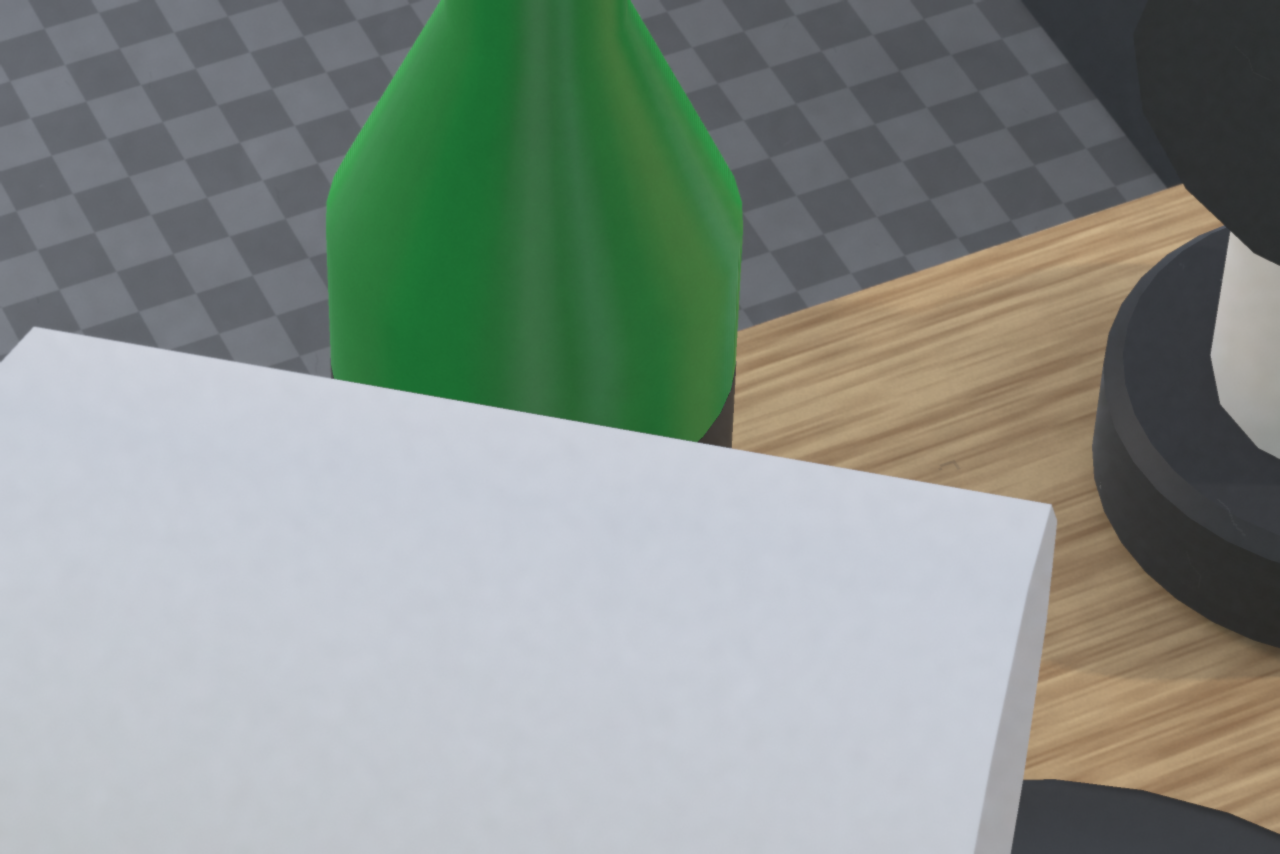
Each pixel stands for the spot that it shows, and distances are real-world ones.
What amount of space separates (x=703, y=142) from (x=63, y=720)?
40.5cm

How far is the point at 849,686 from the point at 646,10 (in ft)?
5.495

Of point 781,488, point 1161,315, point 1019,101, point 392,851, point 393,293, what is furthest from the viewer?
point 1019,101

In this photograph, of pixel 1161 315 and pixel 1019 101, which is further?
pixel 1019 101

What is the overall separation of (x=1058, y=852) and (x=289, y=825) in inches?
21.26

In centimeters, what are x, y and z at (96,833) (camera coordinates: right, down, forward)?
(-5.2, 3.9, 45.1)

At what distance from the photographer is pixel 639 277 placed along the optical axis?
32.75 inches

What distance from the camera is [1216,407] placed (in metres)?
1.037

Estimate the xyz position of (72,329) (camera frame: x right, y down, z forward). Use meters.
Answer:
(-0.237, -0.041, 1.973)

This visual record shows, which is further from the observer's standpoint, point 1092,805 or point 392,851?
point 1092,805

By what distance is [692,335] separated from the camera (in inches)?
33.31

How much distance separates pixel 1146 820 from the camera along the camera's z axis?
97.5cm

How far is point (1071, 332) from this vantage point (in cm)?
110.0

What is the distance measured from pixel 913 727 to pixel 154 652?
0.242 ft

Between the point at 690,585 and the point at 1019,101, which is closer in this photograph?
the point at 690,585

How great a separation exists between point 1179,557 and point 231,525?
0.587m

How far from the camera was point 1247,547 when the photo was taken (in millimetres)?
1014

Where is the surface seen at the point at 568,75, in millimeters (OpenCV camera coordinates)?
(-12, -60, 812)

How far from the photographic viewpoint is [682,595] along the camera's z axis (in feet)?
1.510

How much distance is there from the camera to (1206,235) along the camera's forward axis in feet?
3.523

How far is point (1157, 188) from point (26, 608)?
5.300 ft

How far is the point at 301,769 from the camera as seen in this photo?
0.452 m

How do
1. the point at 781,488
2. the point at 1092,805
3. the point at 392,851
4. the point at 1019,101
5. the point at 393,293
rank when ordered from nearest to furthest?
the point at 392,851 < the point at 781,488 < the point at 393,293 < the point at 1092,805 < the point at 1019,101
